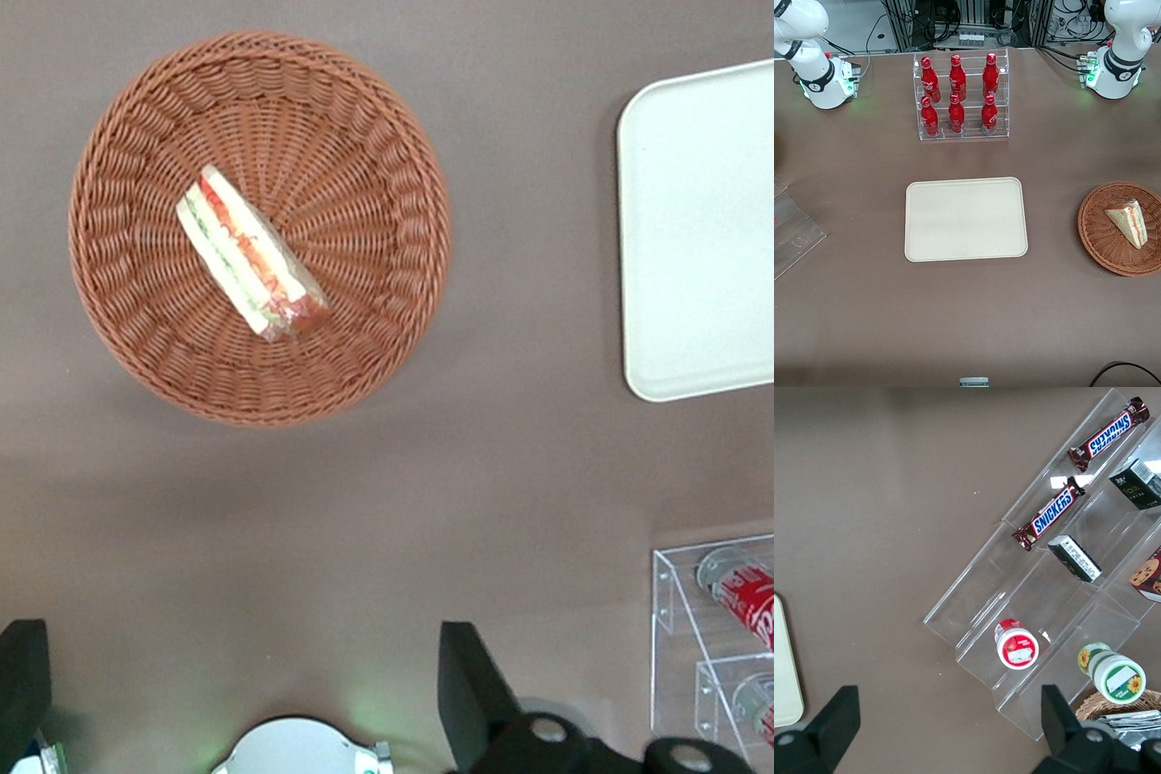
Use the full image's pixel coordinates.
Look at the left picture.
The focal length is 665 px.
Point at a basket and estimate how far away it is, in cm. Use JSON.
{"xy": [142, 325], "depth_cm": 55.4}
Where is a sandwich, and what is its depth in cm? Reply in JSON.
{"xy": [251, 259], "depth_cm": 46.4}
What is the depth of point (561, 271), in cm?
56.5
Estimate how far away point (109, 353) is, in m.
0.588
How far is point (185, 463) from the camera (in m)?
0.622
